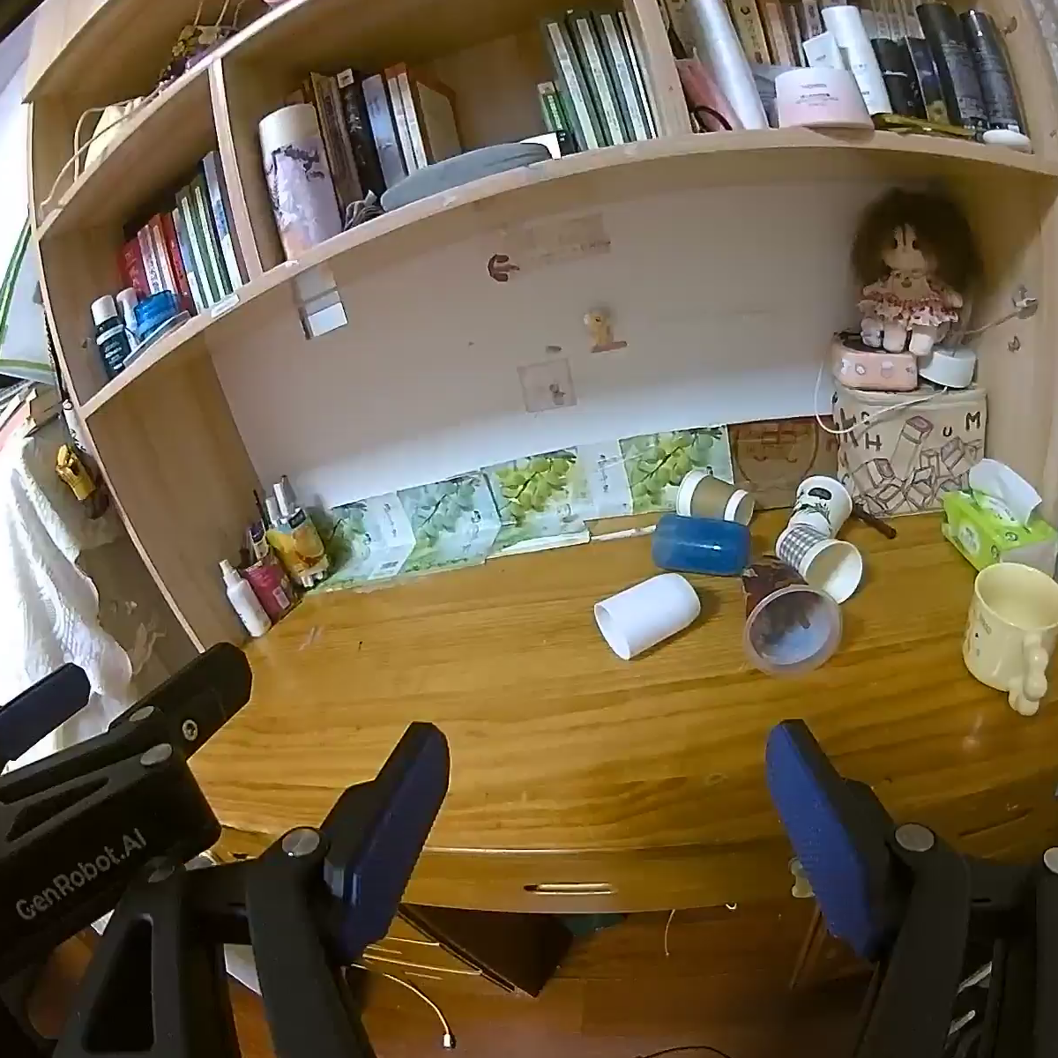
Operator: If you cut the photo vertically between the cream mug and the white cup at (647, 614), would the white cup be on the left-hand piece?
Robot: Yes.
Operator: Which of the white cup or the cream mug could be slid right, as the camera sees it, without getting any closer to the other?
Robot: The cream mug.
